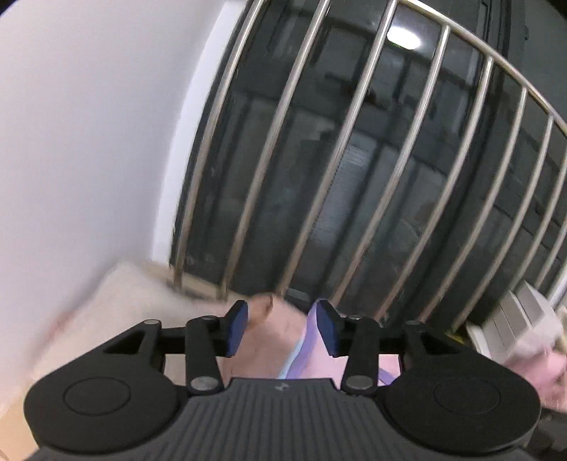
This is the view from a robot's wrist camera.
What's the distance to the white wall at [89, 124] from the camera position (m)?
0.311 m.
What distance is the point at [425, 315] from the camera at (m)?
0.631 m.
How far back from the lens is the point at [150, 142] (m)?
0.522 m.
